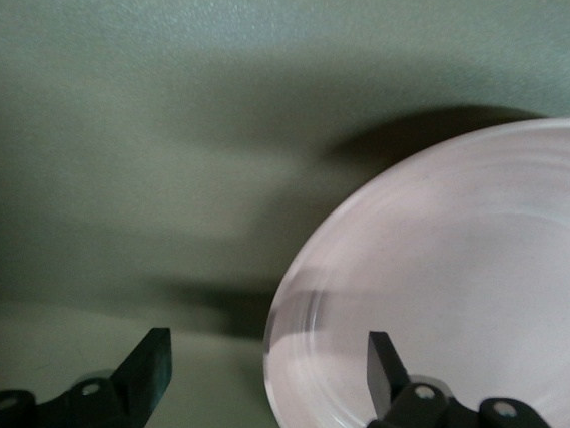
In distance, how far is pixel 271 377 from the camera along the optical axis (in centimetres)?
16.6

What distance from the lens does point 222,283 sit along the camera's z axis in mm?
173

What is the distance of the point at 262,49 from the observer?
13.6cm

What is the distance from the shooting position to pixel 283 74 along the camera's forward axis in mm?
139

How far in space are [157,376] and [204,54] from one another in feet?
0.38

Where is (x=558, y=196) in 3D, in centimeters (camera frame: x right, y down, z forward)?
(10.9, -0.7, 15.1)

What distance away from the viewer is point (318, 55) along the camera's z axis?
0.14 m

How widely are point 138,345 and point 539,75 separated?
17.3cm

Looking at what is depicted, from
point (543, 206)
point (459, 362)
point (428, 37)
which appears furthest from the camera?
point (459, 362)

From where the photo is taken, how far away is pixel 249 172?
15.3 cm

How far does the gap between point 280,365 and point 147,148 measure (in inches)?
4.17

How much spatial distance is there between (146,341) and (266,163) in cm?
7.9

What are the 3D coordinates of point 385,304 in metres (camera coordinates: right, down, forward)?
(0.045, 0.040, 0.173)

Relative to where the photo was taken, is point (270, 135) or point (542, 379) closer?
point (270, 135)

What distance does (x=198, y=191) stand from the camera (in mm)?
157

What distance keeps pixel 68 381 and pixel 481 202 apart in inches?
8.38

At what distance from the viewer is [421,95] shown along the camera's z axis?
14.0 centimetres

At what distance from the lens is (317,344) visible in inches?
7.00

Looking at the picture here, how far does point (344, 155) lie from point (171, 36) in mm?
75

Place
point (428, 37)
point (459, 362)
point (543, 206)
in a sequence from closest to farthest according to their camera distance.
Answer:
point (428, 37), point (543, 206), point (459, 362)

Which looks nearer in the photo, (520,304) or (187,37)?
(187,37)

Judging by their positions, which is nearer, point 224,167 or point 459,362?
point 224,167

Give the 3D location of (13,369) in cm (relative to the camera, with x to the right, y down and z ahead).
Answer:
(-13.5, 7.7, 19.6)
